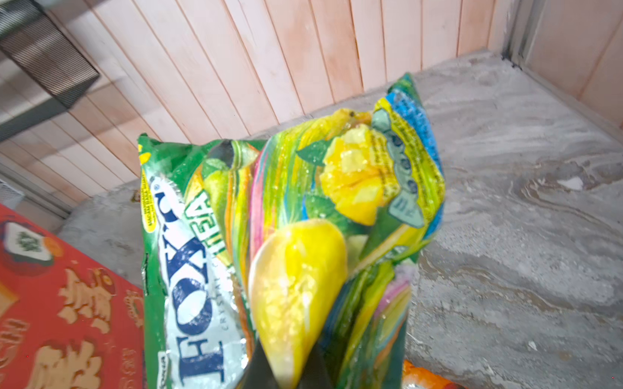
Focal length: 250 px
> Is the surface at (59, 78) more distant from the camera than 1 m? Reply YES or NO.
NO
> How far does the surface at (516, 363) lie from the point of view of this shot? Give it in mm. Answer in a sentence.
The distance from the camera to the surface at (516, 363) is 265 mm.
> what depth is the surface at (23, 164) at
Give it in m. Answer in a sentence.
Seen from the camera, the surface at (23, 164) lies at a depth of 0.569 m.
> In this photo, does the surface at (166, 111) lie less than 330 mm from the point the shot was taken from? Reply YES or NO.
NO
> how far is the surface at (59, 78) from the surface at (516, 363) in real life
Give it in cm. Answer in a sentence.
As the crow flies, the surface at (516, 363) to the surface at (59, 78) is 81.7 cm.
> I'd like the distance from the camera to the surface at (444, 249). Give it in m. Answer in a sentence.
The z-distance from the camera to the surface at (444, 249) is 0.336 m.
